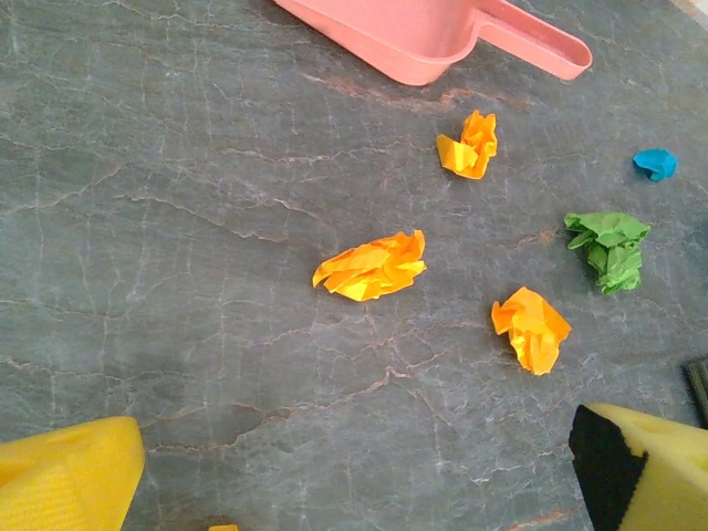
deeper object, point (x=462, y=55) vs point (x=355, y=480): point (x=462, y=55)
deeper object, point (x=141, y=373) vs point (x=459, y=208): point (x=459, y=208)
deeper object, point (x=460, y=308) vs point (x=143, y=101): point (x=460, y=308)
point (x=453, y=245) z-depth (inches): 10.1
